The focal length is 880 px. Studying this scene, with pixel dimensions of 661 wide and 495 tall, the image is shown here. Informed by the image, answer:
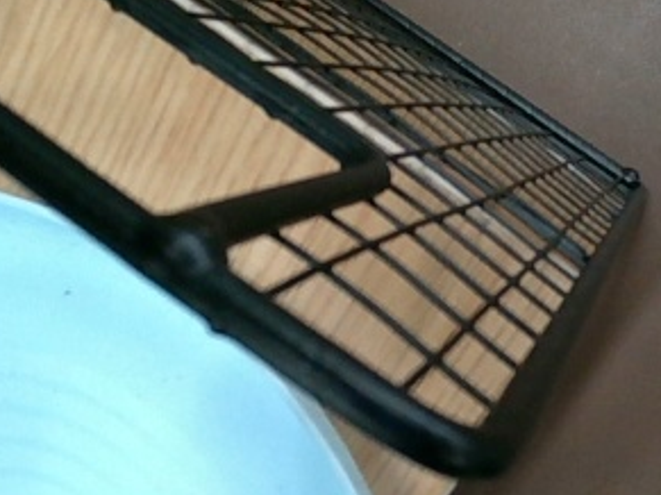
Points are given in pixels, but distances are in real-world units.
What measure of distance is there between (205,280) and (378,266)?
85mm

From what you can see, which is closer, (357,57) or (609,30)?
(357,57)

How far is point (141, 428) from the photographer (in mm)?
175

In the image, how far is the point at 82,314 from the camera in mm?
173

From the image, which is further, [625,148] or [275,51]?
[625,148]

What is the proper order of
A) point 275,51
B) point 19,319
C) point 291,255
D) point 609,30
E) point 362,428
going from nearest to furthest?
point 362,428 → point 291,255 → point 275,51 → point 19,319 → point 609,30

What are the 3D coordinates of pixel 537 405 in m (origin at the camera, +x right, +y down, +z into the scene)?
(0.018, 0.014, 0.076)

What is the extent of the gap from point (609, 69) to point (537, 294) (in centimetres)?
18.6

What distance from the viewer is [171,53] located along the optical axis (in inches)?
6.52

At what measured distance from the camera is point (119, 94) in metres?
0.171

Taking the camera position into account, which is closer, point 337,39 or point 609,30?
point 337,39

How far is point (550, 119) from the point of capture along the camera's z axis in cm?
29.7

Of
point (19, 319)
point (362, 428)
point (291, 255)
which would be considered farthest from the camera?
point (19, 319)

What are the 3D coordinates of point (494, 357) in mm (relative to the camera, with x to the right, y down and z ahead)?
(19, 13, 100)

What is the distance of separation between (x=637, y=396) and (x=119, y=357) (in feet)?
0.658

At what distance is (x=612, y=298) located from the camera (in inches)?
11.86

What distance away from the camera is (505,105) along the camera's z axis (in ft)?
0.948

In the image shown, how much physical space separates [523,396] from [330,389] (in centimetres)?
2.1

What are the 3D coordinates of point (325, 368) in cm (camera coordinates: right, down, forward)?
(0.0, 0.9, 6.5)

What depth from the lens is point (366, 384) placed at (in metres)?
0.064

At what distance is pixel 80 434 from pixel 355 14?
0.160 m

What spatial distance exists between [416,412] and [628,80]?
0.254m

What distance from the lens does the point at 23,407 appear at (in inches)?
7.27
